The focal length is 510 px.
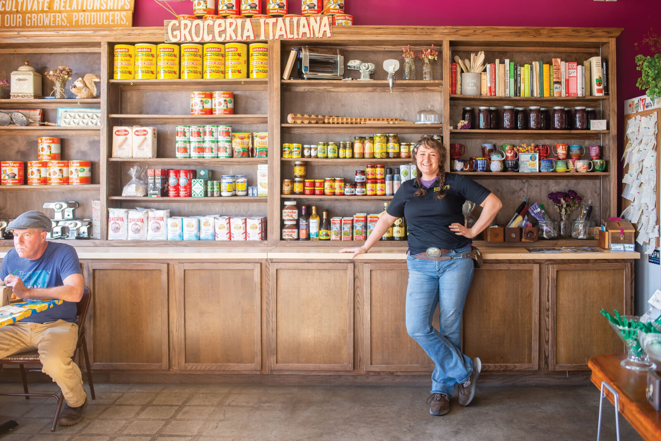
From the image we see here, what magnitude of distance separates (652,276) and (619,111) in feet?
4.44

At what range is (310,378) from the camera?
366 cm

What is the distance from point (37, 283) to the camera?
2.97 metres

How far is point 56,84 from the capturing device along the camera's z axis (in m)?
4.05

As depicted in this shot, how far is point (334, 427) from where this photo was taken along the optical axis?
298 centimetres

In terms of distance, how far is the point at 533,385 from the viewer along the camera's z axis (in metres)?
3.63

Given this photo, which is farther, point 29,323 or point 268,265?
point 268,265

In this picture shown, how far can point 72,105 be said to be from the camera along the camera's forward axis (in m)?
4.14

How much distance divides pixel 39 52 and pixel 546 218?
4240 mm

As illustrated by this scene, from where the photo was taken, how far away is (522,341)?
3559 mm

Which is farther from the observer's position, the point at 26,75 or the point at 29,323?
the point at 26,75

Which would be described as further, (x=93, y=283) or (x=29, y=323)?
(x=93, y=283)

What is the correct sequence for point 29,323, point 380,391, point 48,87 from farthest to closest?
point 48,87 → point 380,391 → point 29,323

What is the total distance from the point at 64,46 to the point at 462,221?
11.1 ft

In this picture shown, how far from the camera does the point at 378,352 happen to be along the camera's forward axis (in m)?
3.57

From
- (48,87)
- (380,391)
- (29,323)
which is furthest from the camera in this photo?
(48,87)

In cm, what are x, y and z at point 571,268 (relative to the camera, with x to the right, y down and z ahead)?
(166, 33, 352)

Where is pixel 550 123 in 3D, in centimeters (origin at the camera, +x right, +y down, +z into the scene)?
(172, -76, 401)

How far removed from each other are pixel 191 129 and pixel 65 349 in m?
1.82

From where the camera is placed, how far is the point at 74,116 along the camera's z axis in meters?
3.99

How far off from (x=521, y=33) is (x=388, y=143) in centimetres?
125

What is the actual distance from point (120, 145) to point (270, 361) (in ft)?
6.57

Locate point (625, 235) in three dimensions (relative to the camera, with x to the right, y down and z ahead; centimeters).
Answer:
(207, 11, 359)
